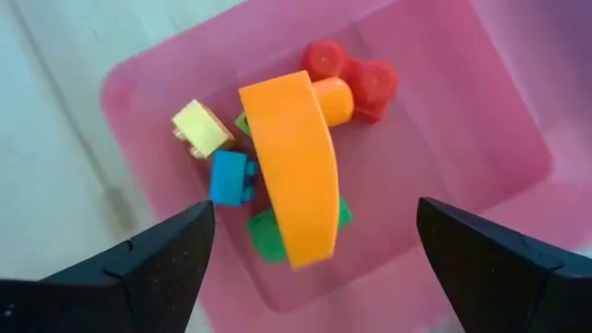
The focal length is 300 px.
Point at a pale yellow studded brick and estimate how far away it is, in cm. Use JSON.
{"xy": [201, 129], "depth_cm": 18.2}
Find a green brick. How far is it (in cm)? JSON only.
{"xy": [265, 234], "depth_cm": 17.7}
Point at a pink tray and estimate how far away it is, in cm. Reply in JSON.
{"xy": [500, 120], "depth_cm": 21.6}
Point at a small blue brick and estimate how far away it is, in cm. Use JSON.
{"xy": [228, 176], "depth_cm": 18.0}
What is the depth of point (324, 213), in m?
0.142
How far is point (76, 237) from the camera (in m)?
0.212
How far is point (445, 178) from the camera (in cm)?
21.5
